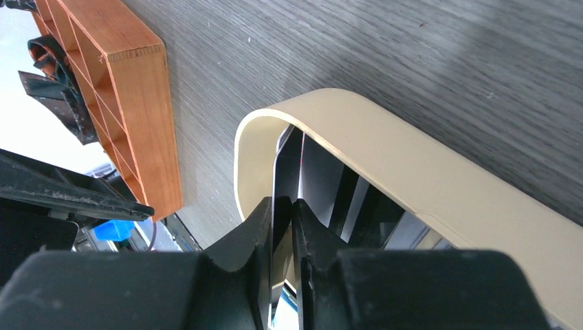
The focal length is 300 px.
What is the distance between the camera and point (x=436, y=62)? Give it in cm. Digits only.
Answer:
10.1
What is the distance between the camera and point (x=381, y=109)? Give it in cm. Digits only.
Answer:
11.9
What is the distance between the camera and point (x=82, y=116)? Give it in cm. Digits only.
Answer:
43.2
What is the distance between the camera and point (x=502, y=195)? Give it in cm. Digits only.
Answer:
9.0
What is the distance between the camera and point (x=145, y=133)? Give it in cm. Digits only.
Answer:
30.5
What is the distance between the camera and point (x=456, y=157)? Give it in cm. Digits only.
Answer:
10.1
